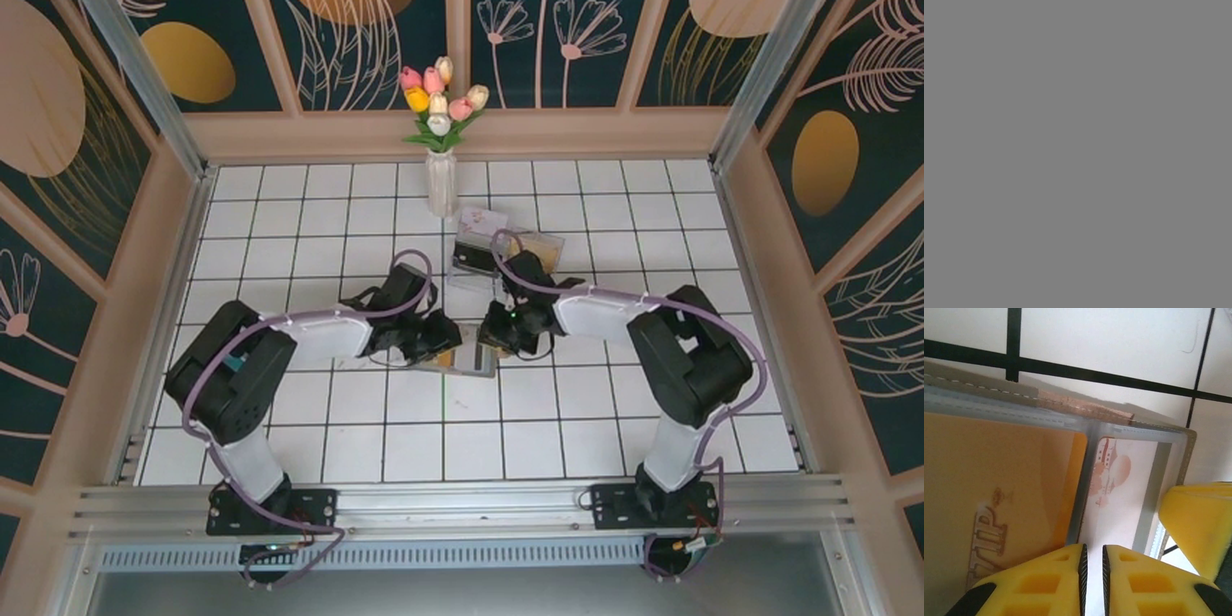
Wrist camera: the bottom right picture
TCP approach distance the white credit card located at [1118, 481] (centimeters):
2.1
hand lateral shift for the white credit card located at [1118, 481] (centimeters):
1.0 right
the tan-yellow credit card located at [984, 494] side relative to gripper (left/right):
left
